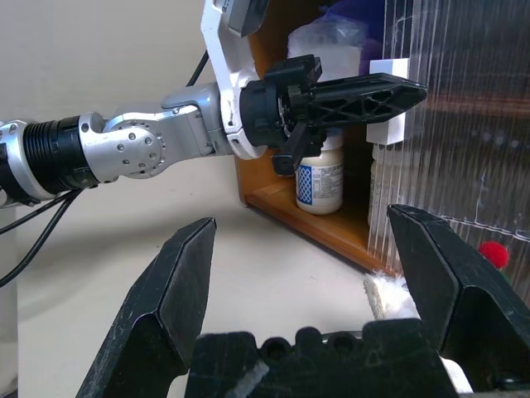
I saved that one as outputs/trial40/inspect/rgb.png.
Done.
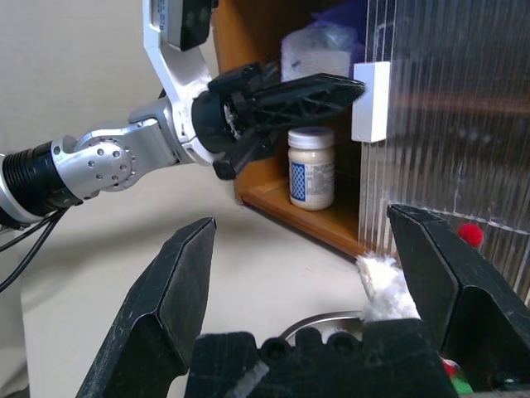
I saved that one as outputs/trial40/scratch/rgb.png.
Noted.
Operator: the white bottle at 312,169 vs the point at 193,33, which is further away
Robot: white bottle at 312,169
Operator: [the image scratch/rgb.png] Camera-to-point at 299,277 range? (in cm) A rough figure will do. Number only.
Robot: 30
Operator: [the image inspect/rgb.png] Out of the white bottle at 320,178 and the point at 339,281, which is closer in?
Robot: point at 339,281
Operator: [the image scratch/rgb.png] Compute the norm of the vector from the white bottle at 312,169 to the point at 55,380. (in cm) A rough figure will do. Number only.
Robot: 28
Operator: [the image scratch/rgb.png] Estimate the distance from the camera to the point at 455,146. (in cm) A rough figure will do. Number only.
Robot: 21
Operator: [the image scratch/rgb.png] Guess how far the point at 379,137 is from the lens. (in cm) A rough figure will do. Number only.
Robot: 25
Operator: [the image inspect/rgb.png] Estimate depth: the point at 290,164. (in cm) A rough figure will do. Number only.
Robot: 18
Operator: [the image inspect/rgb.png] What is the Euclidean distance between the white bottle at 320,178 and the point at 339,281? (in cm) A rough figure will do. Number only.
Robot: 11
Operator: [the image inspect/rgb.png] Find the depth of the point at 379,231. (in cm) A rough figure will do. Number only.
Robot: 26
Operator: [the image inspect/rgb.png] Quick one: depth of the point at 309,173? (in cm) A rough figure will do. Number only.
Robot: 34
